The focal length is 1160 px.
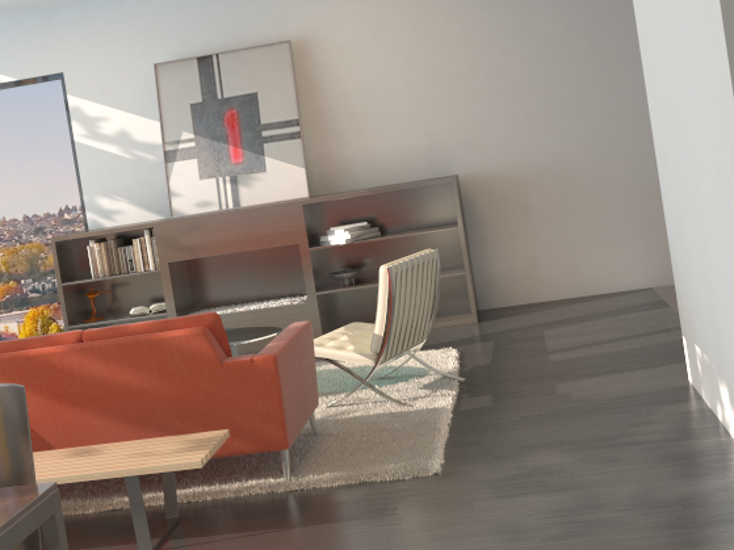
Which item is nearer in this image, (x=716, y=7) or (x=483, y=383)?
(x=716, y=7)

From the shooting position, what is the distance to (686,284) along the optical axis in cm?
585

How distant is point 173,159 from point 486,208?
105 inches

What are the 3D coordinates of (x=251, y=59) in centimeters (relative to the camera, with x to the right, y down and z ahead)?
(-98, -182, 972)

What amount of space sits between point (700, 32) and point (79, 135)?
6.90m

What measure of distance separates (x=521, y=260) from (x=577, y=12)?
2099 millimetres

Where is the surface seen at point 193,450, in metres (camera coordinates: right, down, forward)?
(-0.71, 0.72, 4.82)

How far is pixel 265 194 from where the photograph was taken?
9.64 metres

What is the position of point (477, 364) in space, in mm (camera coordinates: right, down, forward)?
(708, 571, 7610)

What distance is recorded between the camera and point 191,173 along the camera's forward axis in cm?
973

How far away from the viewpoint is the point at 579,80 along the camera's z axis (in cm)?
959

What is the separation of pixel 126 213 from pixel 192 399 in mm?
5176

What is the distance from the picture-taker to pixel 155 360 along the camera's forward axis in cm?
523

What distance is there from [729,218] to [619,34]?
17.9 ft

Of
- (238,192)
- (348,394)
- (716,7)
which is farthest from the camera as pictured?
(238,192)

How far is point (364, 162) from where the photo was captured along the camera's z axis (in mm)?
9875

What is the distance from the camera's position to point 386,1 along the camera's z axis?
31.8ft

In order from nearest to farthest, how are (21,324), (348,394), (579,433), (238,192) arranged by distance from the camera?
1. (579,433)
2. (348,394)
3. (238,192)
4. (21,324)

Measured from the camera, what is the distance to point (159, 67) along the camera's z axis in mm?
9831

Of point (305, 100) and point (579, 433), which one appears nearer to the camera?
point (579, 433)

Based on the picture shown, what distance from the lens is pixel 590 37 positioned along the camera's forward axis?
955 centimetres

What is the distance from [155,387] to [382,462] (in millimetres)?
1104
